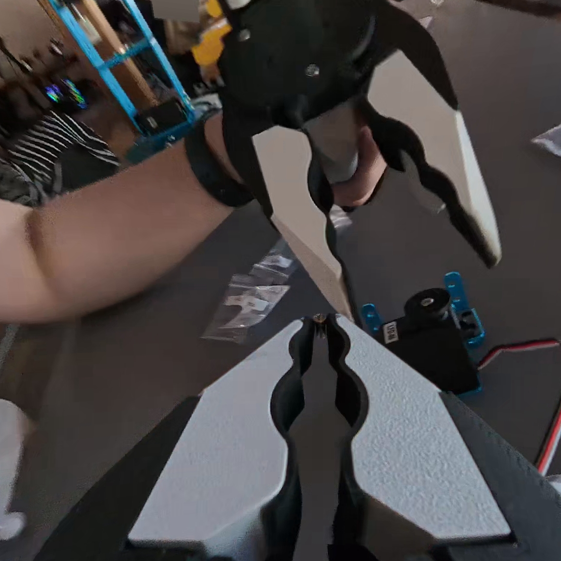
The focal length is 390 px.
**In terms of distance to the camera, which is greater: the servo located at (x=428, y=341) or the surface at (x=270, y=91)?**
the surface at (x=270, y=91)

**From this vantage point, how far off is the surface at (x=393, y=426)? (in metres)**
0.079 metres

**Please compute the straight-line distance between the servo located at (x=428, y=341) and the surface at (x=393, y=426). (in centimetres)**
9.6 centimetres

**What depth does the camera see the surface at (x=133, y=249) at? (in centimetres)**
35.2 centimetres

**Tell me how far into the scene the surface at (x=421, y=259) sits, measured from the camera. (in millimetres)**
264 millimetres

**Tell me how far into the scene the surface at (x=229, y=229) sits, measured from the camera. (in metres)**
0.415 metres

